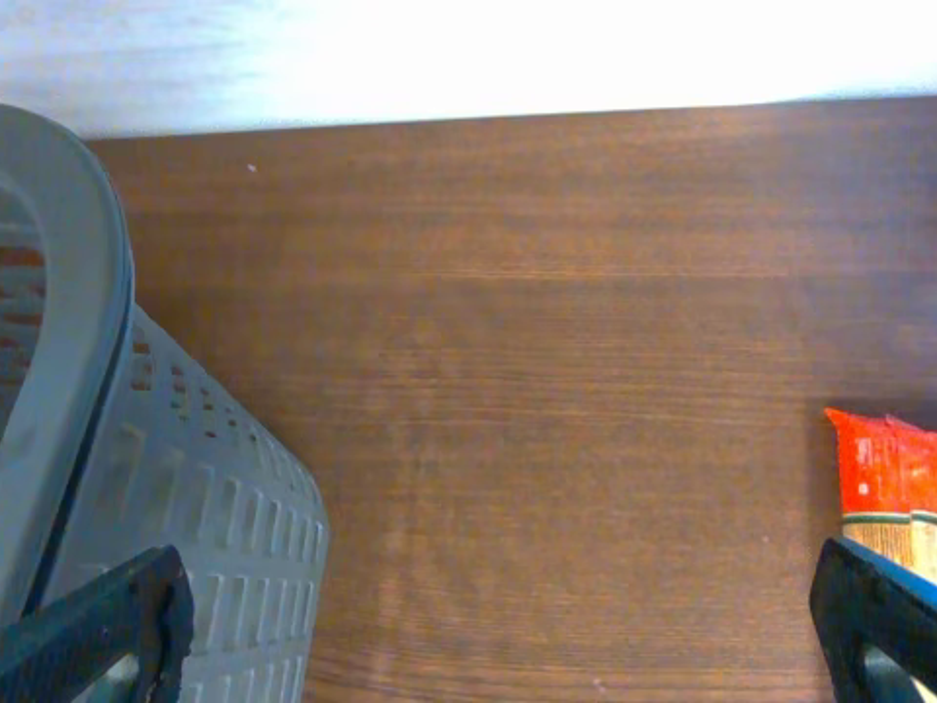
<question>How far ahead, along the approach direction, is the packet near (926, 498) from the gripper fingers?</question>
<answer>201 millimetres</answer>
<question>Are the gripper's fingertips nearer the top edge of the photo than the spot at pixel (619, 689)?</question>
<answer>Yes</answer>
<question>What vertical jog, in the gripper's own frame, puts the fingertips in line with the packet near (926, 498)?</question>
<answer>Down by 149 millimetres</answer>
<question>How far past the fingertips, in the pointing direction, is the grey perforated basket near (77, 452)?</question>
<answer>46 millimetres</answer>
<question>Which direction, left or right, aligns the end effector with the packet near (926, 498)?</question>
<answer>Right</answer>
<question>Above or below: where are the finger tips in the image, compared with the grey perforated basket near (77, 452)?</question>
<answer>Below</answer>
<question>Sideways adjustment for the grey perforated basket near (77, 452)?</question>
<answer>Left by 95 millimetres</answer>
